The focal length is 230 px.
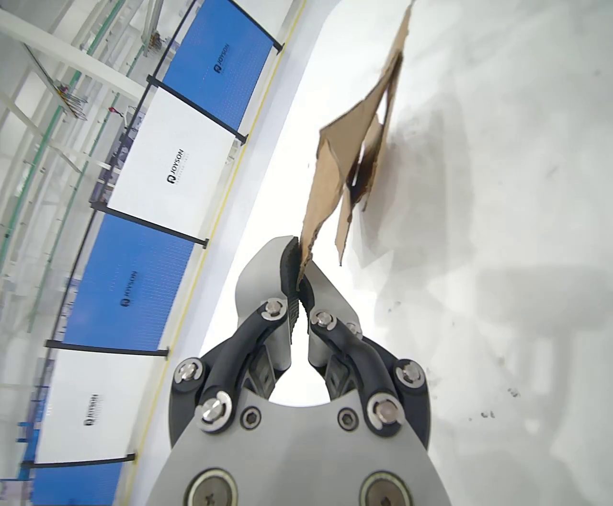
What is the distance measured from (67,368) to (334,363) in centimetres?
316.4

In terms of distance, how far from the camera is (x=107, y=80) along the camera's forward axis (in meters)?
2.10

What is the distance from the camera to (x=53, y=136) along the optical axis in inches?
165.61

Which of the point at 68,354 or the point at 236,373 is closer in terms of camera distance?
the point at 236,373

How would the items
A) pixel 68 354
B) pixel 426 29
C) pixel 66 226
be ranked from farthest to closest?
pixel 66 226 → pixel 68 354 → pixel 426 29

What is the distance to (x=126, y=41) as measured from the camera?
400.1cm

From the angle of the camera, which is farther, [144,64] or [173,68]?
[144,64]

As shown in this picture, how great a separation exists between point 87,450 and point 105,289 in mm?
1720

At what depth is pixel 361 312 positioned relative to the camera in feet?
0.71

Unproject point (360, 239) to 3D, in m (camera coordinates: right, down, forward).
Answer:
(0.067, -0.021, 0.245)

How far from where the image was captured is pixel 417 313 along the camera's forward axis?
0.18 metres

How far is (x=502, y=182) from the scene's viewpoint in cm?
16.0

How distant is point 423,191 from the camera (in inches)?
8.15

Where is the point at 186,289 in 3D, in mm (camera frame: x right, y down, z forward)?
(-1294, 351, 2627)

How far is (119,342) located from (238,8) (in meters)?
4.04

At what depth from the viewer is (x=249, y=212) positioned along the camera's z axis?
6.634 feet

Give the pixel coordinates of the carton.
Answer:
(356, 143)

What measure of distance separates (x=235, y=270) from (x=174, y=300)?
2.53 metres
